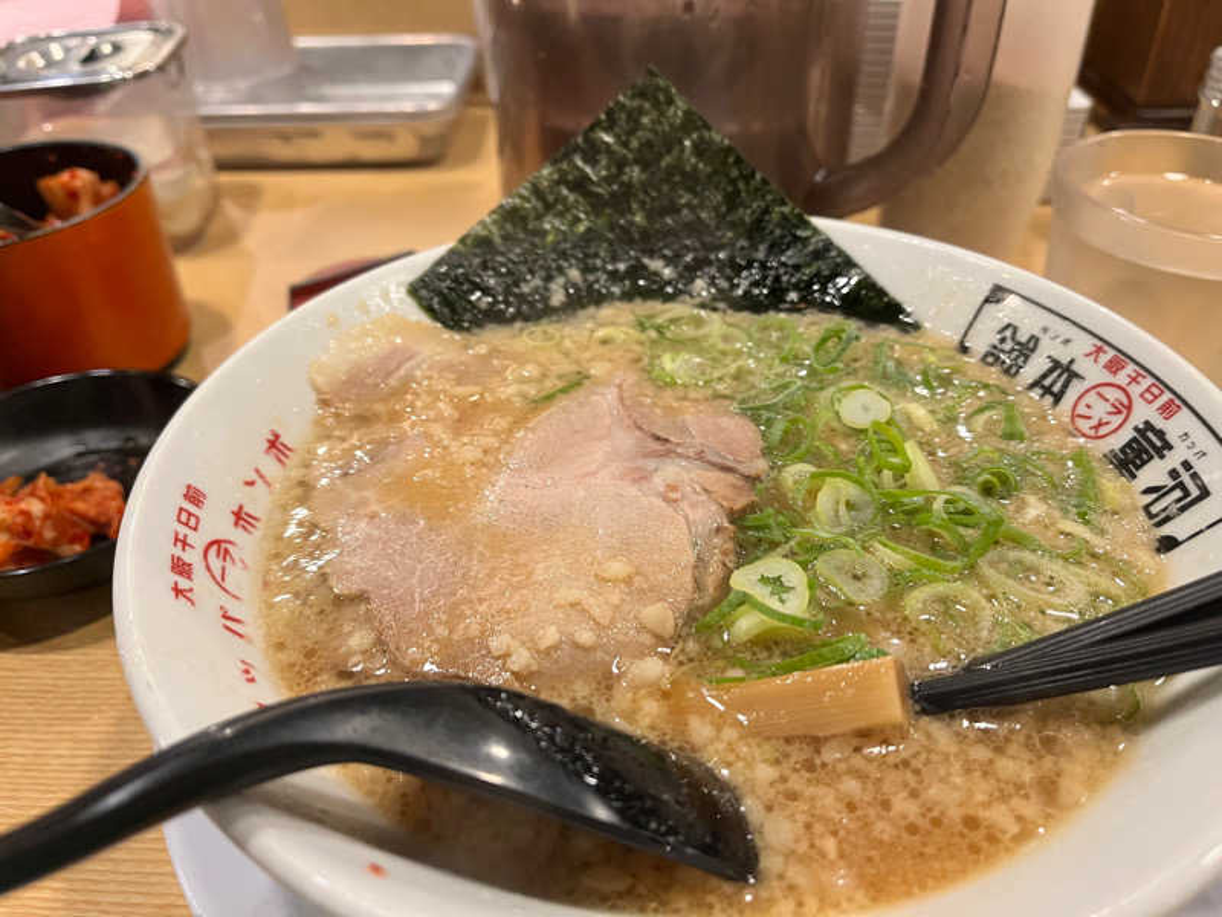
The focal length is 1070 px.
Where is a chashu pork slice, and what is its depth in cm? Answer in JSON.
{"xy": [550, 540], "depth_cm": 20.7}
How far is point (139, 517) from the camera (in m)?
0.19
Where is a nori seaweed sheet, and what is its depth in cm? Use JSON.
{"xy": [648, 231], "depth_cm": 28.6}
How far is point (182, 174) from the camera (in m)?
0.37
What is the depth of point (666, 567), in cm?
20.1
